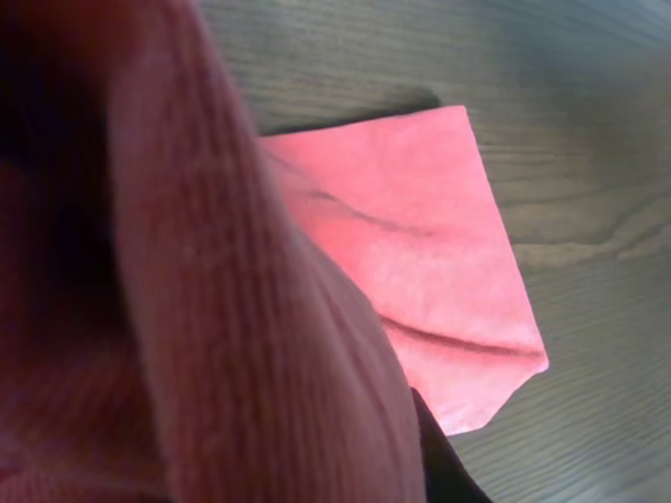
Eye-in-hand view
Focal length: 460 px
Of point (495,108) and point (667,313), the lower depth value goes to point (495,108).
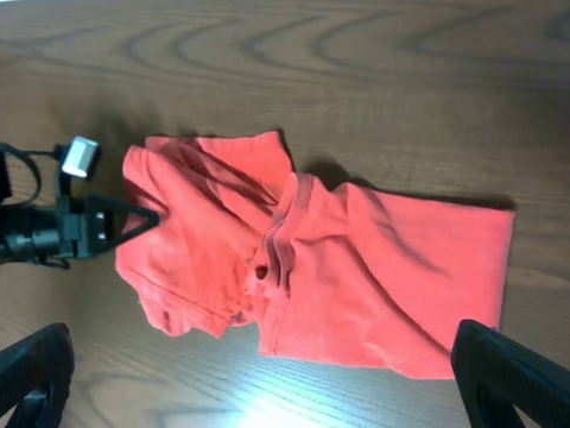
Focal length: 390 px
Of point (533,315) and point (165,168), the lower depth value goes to point (533,315).
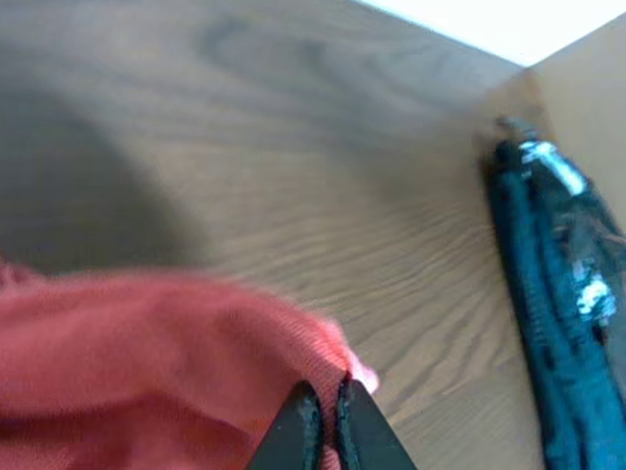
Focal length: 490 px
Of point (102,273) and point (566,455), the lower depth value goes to point (102,273).
